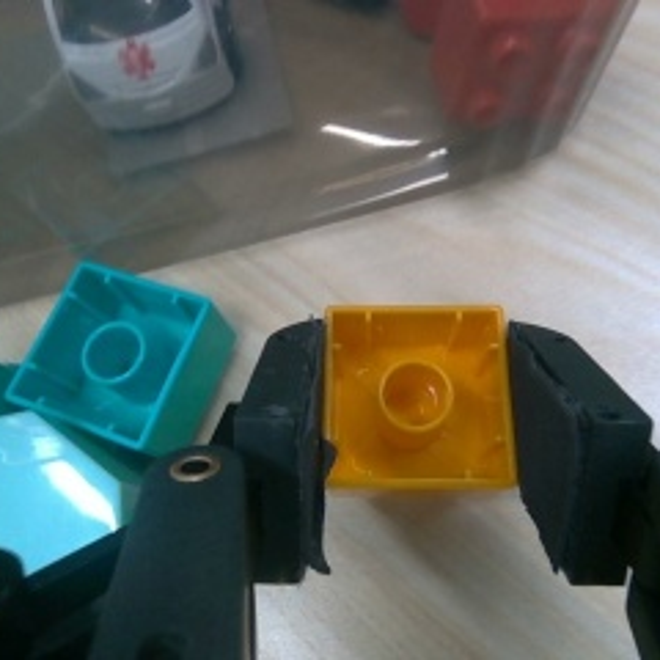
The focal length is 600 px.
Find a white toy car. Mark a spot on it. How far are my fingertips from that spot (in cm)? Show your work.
Where the fingertips would meet: pixel (411, 364), depth ~ 11.2 cm
White toy car: pixel (144, 48), depth ~ 14.3 cm
Forward = object depth - fingertip depth = 14.3 - 11.2 = 3.1 cm
Right of the fingertips ~ -6.2 cm
Down from the fingertips ~ -7.4 cm
Distance = sqrt(forward**2 + right**2 + down**2) = sqrt(3.1**2 + (-6.2)**2 + (-7.4)**2) = 10.1 cm
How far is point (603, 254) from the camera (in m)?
0.140
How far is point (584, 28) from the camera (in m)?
0.109
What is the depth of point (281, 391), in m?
0.077
